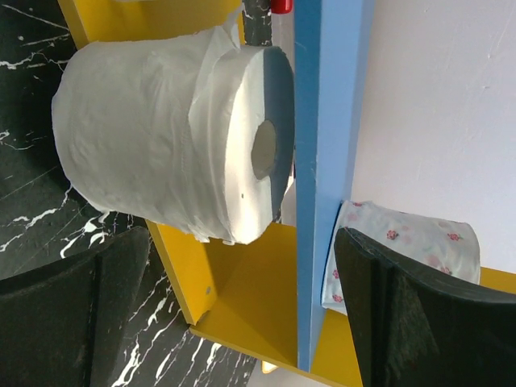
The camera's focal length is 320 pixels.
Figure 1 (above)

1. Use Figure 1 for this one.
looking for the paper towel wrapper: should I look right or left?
Left.
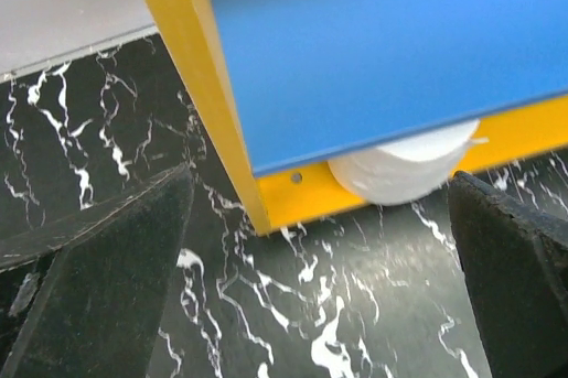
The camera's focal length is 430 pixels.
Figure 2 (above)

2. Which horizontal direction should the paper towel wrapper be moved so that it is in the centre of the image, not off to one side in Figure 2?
Left.
